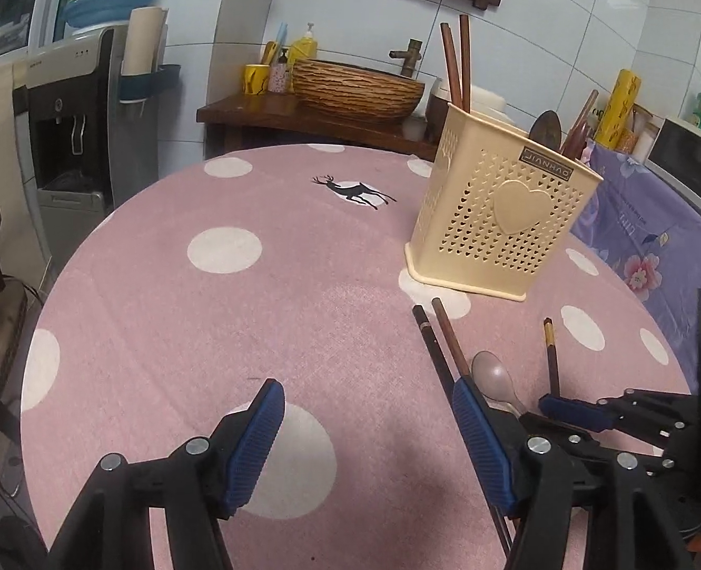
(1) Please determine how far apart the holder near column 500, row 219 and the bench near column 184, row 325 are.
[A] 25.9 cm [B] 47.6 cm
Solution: A
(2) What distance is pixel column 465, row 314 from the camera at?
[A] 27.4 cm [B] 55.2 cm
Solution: A
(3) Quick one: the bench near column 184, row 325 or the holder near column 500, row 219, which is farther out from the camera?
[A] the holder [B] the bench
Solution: A
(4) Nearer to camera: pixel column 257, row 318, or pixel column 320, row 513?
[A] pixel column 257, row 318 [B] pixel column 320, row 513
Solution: B
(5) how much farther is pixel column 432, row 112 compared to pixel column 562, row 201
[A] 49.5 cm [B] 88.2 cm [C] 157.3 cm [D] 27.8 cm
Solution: A
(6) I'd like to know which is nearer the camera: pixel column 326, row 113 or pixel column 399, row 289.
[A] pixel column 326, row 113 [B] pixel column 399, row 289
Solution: B
